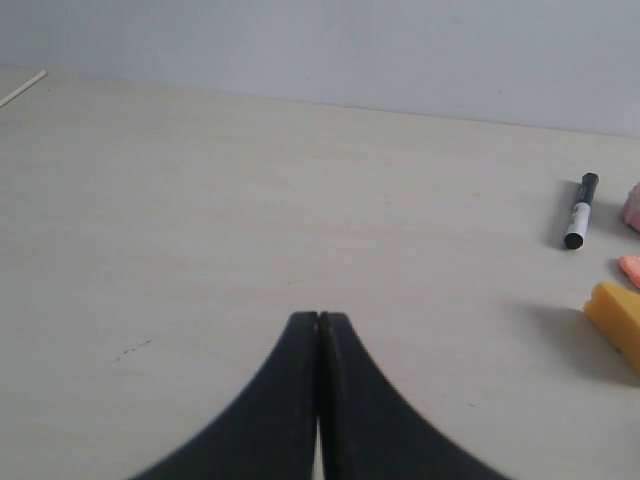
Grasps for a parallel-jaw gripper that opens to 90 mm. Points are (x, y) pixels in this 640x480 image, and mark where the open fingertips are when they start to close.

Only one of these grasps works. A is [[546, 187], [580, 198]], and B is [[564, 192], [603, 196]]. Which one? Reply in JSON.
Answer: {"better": "B", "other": "finger_hits_object"}

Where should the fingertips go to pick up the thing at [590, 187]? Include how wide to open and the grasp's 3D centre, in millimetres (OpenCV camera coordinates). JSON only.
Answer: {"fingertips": [[561, 204], [598, 217]], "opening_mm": 35, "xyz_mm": [262, -7, 498]}

